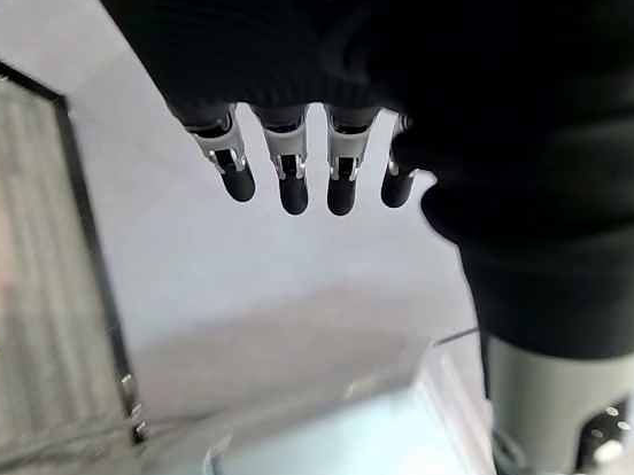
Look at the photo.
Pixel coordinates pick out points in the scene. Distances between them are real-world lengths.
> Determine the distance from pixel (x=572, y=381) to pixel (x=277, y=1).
Looks like 8.2 centimeters.
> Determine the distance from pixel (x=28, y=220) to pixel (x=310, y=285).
Looks like 69.4 centimeters.
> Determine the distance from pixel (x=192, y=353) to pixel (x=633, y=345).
Looks like 80.8 centimeters.
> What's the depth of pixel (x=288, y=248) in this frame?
Depth: 75.1 centimeters.
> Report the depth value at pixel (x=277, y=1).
Pixel (x=277, y=1) sits about 5.5 centimeters away.
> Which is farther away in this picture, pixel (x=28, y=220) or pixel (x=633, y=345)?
Pixel (x=28, y=220) sits farther back.
